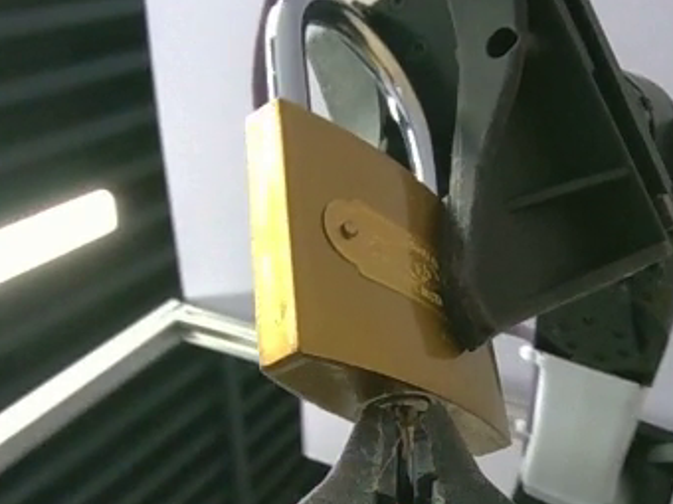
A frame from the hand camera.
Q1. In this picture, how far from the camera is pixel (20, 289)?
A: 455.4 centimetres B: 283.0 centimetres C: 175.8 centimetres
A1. B

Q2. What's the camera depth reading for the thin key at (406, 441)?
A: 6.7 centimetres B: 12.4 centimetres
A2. B

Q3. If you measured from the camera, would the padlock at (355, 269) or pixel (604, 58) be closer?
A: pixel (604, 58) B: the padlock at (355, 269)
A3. B

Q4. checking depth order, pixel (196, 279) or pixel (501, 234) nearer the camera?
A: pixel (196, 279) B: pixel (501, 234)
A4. B

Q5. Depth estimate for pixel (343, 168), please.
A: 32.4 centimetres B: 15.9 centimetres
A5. B

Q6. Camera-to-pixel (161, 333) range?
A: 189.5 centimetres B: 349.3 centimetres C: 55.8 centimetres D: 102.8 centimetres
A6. D

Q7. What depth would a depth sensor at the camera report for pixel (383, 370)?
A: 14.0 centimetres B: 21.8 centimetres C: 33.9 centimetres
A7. A

